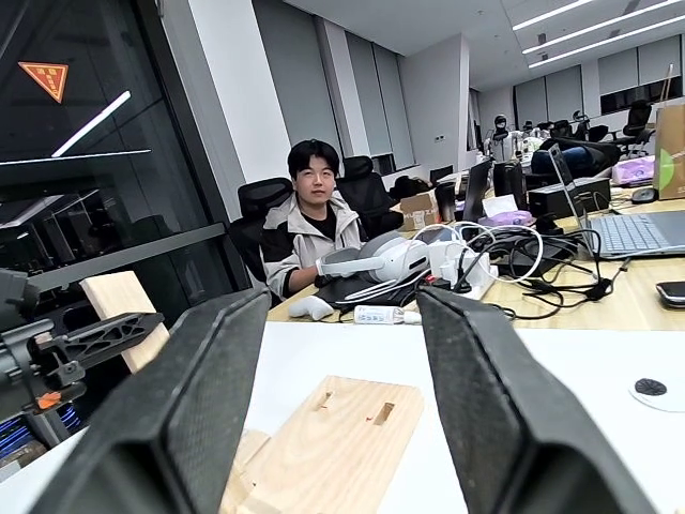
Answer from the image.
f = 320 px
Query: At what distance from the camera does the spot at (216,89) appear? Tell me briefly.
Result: I'd estimate 163.0 centimetres.
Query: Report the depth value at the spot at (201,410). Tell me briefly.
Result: Close to 6.2 centimetres.
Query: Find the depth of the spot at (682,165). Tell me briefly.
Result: Somewhere near 95.2 centimetres.
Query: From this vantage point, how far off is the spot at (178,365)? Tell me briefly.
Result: 6.1 centimetres, roughly.
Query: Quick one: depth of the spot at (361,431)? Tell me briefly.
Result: Looks like 34.3 centimetres.
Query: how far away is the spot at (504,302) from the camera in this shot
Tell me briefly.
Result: It's 61.0 centimetres away.
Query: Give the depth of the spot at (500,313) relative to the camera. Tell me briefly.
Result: Its depth is about 7.3 centimetres.
